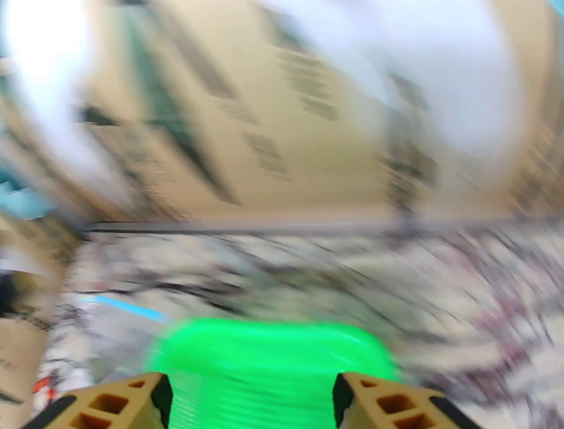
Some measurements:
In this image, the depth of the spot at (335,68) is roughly nine inches.
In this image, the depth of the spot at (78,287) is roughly twenty-four inches.
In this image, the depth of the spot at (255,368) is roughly fourteen inches.
